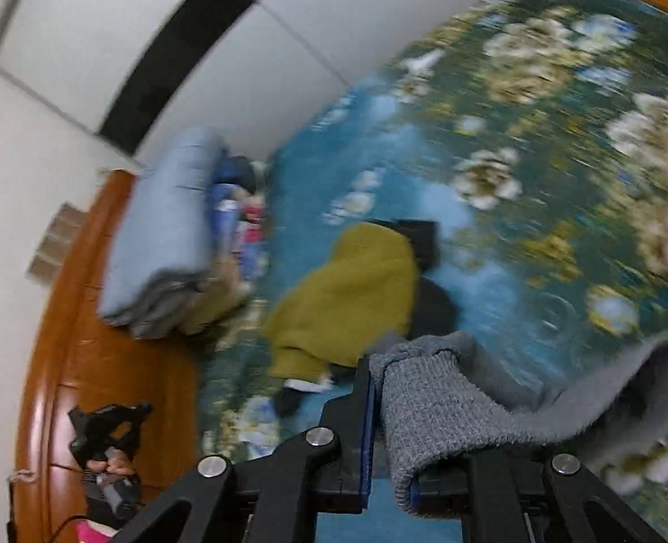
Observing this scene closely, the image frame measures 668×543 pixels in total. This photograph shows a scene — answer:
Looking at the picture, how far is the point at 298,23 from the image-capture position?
2.164 ft

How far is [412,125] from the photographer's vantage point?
19.46 inches

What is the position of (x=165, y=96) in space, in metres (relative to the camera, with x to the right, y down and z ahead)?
(-0.469, -0.463, 0.775)

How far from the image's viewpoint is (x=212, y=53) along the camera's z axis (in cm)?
70.5

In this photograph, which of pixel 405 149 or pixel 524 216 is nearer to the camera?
pixel 524 216

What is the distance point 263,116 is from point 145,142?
37.2 centimetres

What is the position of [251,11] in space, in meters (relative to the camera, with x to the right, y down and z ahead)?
(-0.214, -0.598, 0.629)

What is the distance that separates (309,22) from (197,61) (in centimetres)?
29.4

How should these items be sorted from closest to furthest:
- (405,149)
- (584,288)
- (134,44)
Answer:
(584,288), (405,149), (134,44)

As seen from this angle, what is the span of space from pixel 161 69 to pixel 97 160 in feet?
1.258

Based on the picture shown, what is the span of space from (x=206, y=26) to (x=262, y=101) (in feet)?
0.853

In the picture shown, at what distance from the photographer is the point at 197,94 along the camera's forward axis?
2.578 feet

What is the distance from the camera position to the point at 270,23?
658mm

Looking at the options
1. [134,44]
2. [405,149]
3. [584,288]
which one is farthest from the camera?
[134,44]

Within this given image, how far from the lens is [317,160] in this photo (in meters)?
0.651

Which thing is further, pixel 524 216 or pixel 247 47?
pixel 247 47

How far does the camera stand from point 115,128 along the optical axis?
81.5 cm

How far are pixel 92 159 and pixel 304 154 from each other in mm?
748

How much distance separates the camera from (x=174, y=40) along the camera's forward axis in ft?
2.160

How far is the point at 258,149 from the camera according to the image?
3.031 ft

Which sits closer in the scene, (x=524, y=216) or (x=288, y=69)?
(x=524, y=216)

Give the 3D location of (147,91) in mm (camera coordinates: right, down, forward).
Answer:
(-521, -477, 753)

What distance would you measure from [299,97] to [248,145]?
19.8 cm
